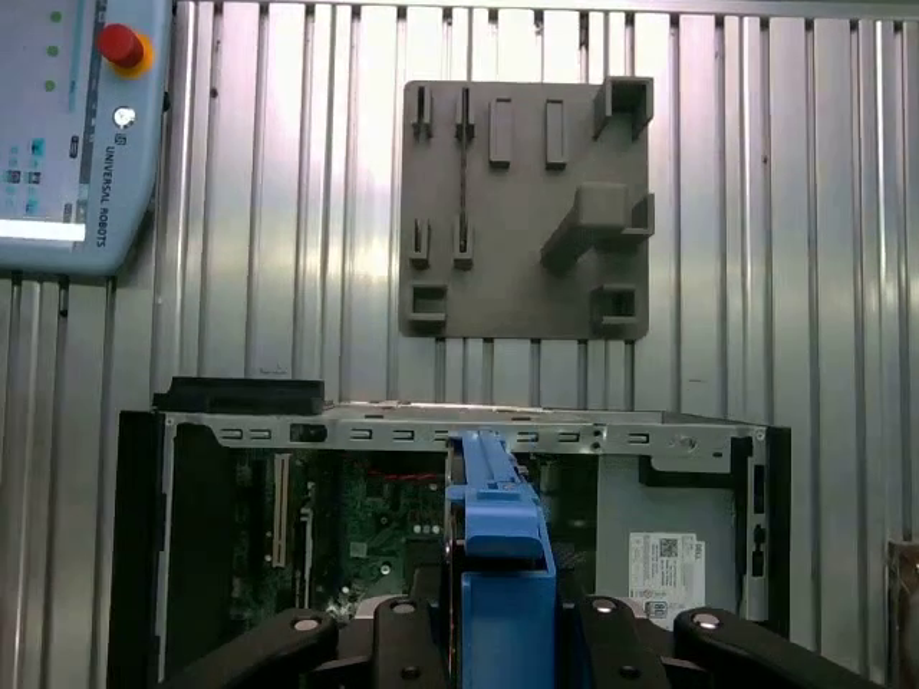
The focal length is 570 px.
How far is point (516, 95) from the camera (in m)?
0.482
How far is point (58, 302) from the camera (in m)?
0.479
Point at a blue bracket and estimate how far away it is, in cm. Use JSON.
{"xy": [509, 577], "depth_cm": 12.7}
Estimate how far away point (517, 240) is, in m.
0.478
